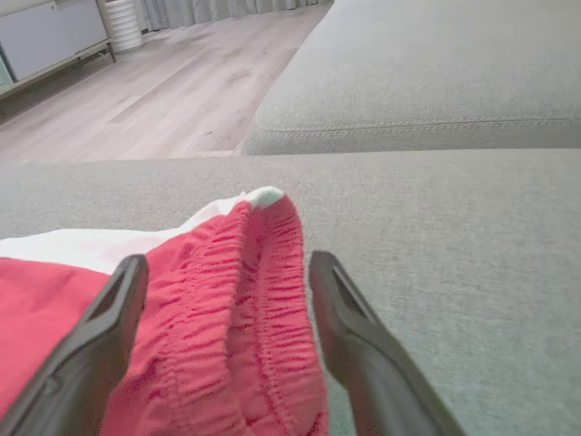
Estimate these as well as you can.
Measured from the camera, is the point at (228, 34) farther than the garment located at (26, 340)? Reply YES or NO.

YES.

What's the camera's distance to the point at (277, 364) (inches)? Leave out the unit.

5

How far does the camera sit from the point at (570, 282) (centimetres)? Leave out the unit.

19

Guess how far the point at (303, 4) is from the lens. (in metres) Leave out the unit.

3.36

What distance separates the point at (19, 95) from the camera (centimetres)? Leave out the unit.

237

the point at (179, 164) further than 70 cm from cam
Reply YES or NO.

NO.

